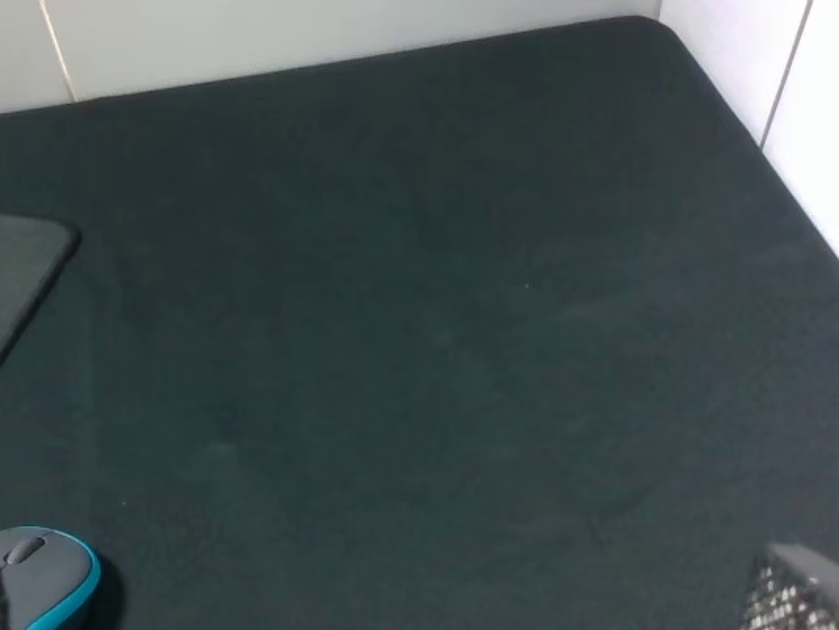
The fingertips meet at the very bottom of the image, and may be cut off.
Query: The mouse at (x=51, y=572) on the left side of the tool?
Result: Yes
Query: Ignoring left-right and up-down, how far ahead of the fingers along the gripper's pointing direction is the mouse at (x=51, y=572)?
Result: 223 millimetres
